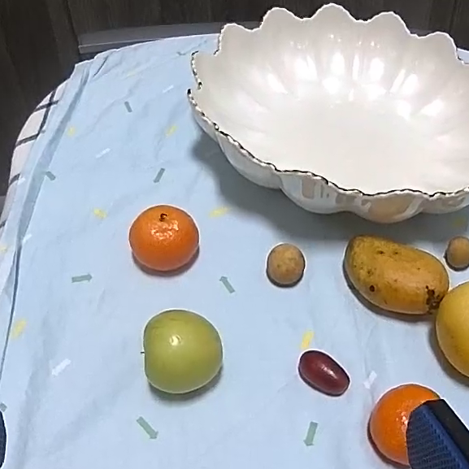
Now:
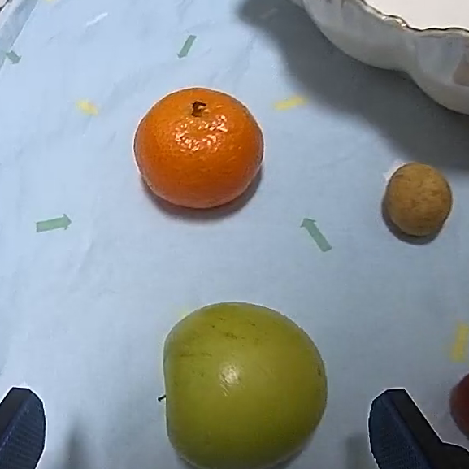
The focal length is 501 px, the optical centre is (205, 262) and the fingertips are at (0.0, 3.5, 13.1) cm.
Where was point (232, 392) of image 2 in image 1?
[176, 347]
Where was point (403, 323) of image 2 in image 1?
[274, 330]
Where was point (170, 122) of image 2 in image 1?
[148, 224]
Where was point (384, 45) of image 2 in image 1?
[266, 177]
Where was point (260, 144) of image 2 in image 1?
[197, 236]
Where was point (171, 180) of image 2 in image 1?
[148, 254]
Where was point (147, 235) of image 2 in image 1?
[135, 287]
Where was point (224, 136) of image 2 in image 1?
[176, 232]
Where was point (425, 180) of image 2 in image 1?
[285, 253]
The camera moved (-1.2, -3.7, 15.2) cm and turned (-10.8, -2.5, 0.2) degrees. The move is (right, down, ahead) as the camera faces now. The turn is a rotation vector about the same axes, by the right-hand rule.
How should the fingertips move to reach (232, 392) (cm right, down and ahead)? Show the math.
In image 1: (176, 347)
Lens distortion: small
Without the rotation = (176, 347) rotated by (10.8, 2.5, -0.2) degrees = (198, 252)
Disparity in y = 252 - 392 = -140 px
Pixels from centre = 252 - 262 = -10 px
Depth = (focal length × move down - pixels from centre × move ahead) / disparity = (501 × (-3.7) - (-10) × 15.2) / (-140) = (-1853.7 - (-152)) / (-140) = -1701.7 / (-140) = 12.2 cm
Right of the camera = (x - centre x) × depth / focal length = (232 - 205) × 12.2 / 501 = 0.7 cm
Down from the camera = (y - centre y) × depth / focal length = (392 - 262) × 12.2 / 501 = 3.2 cm
Offset = (right, down, depth) - fingertips = (0.7, 3.2, 12.2) - (0.0, 3.5, 13.1) = (0.7, -0.3, -0.9) cm
Between the fingers? yes
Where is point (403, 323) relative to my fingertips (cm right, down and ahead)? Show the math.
In image 1: (274, 330)
Lens distortion: too large to triangulate
Depth by eye ≈ 16.2 cm
Right of the camera ≈ 6.8 cm
Down from the camera ≈ 2.1 cm
Offset = (right, down, depth) - fingertips = (6.8, 2.1, 16.2) - (0.0, 3.5, 13.1) = (6.8, -1.4, 3.1) cm
Between the fingers? no
